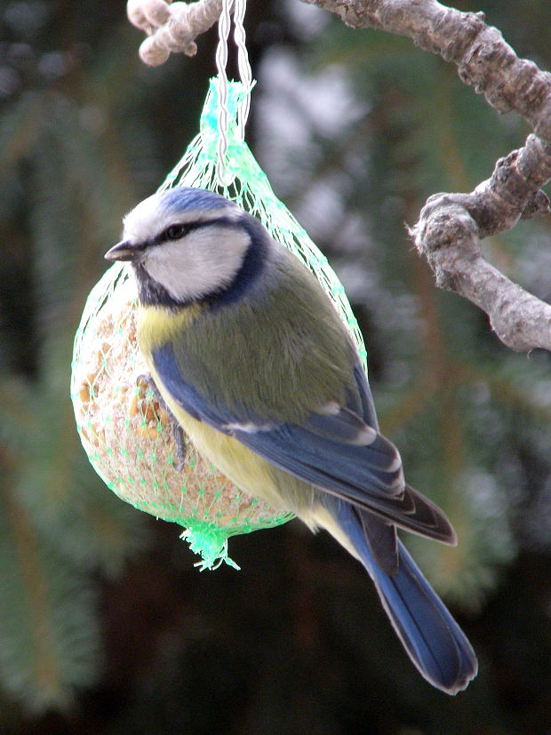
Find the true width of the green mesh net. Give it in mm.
I'd estimate 59 millimeters.

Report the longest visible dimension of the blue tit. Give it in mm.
It comes to about 112 millimeters.

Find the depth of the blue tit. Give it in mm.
290 millimeters, roughly.

